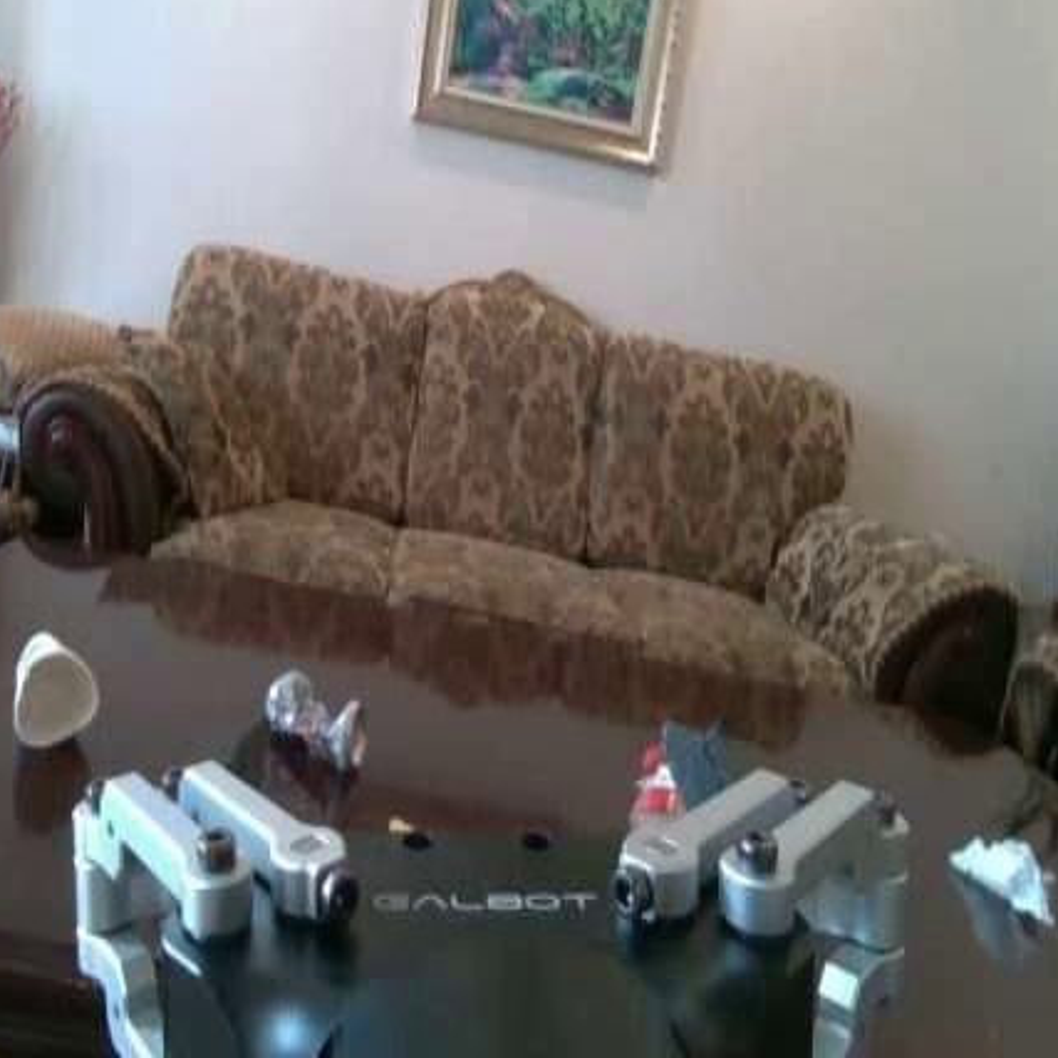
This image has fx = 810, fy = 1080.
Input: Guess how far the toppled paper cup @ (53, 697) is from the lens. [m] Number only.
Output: 0.80
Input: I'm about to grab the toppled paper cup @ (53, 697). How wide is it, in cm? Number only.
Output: 7
